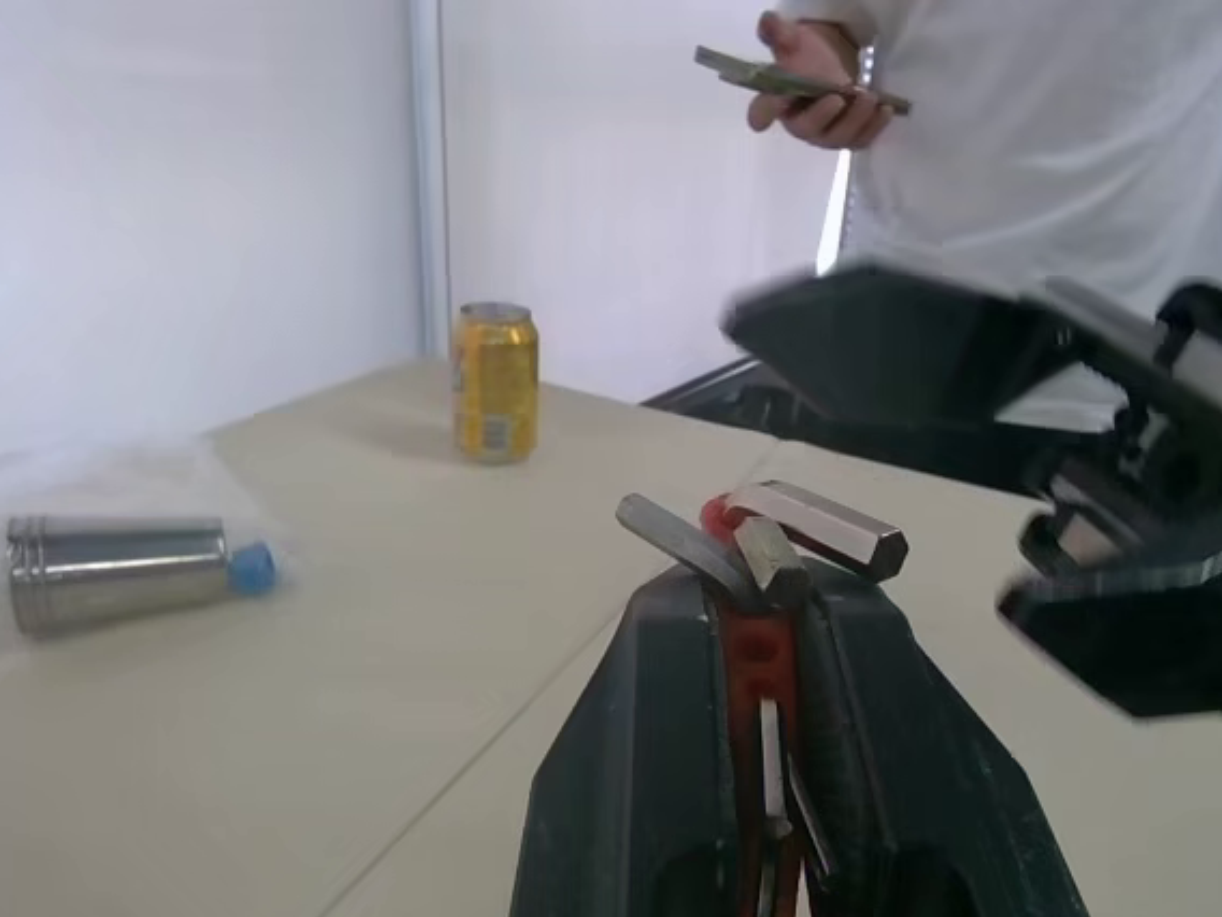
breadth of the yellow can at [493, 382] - 6cm
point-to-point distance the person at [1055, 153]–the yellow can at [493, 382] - 59cm
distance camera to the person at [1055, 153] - 81cm
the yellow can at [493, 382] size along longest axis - 12cm
